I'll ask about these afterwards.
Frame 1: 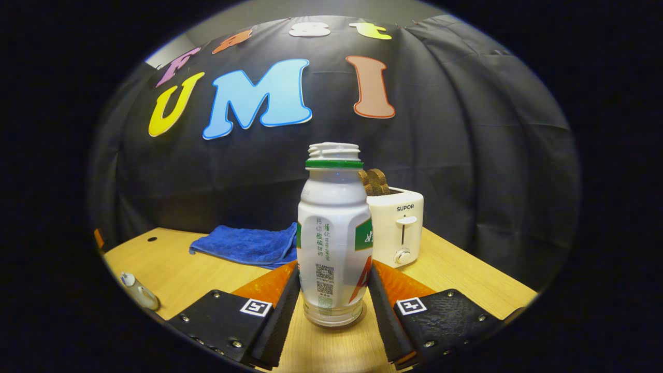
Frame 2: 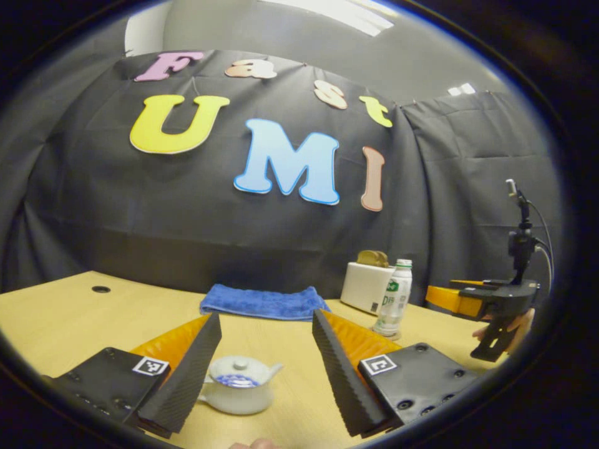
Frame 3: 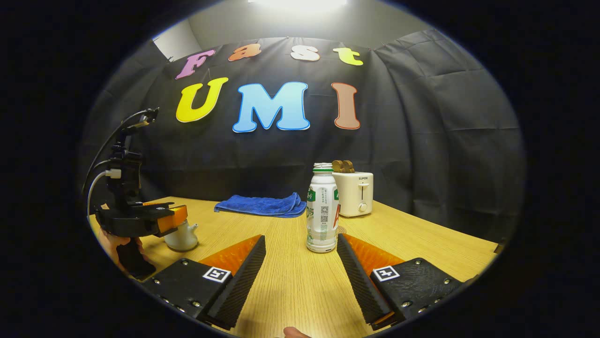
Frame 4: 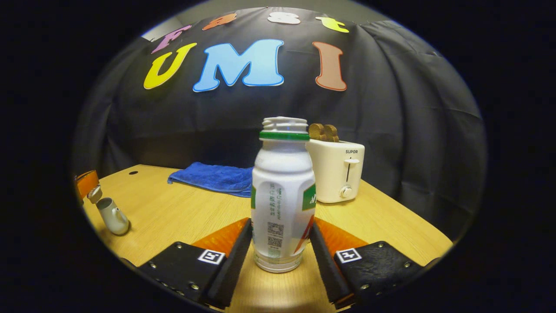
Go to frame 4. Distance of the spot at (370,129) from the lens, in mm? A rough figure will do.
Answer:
It's 489 millimeters away.
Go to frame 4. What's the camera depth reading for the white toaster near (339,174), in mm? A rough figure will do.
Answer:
291 millimeters.
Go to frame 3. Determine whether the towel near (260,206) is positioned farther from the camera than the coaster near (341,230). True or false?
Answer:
true
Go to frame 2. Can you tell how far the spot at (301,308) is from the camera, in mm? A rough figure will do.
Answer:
The spot at (301,308) sits about 499 millimeters away.
